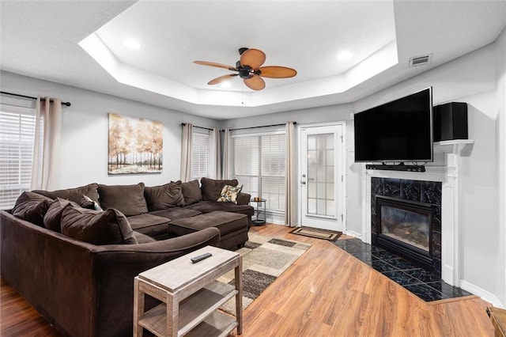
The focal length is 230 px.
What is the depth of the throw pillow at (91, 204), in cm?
226.8
